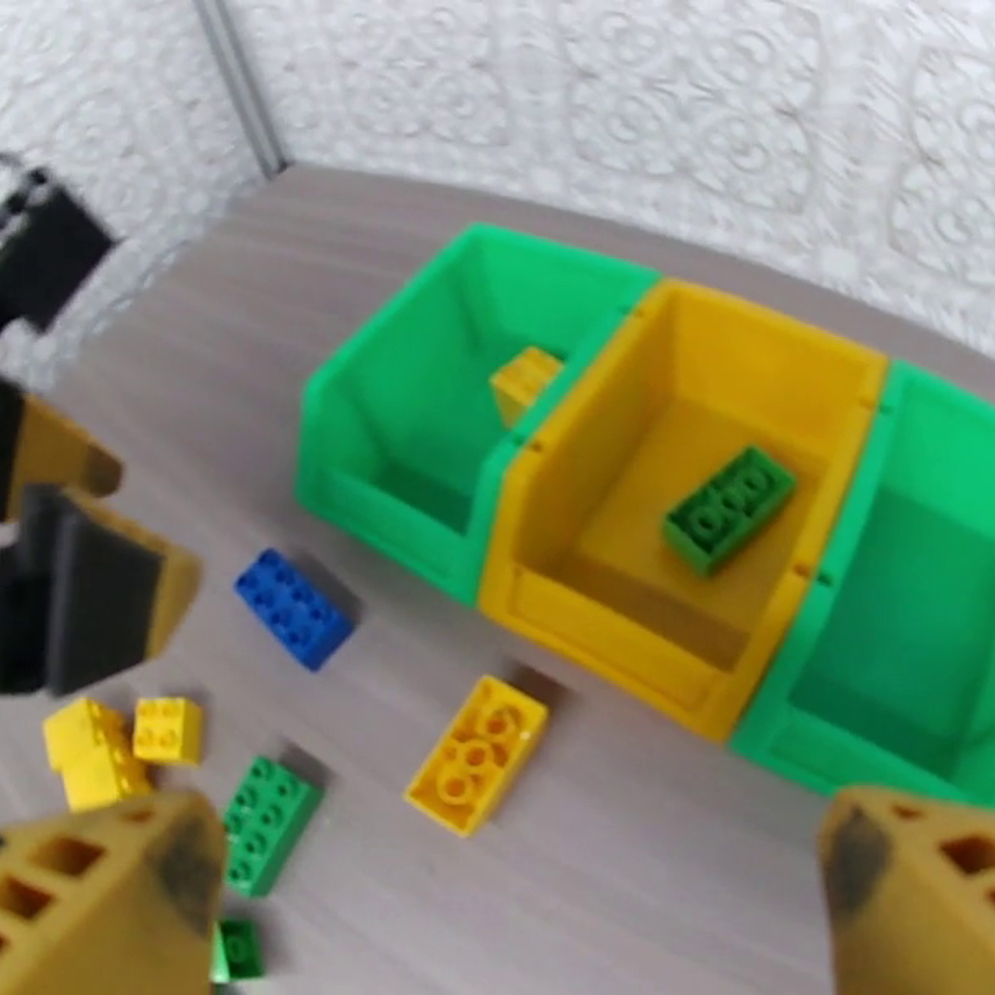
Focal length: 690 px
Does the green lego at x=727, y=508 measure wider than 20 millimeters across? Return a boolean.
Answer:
True
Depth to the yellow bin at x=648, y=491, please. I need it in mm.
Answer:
345
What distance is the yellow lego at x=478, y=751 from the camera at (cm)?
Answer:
27.8
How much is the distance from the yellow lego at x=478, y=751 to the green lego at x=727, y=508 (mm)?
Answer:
159
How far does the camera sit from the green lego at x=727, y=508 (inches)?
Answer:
12.4
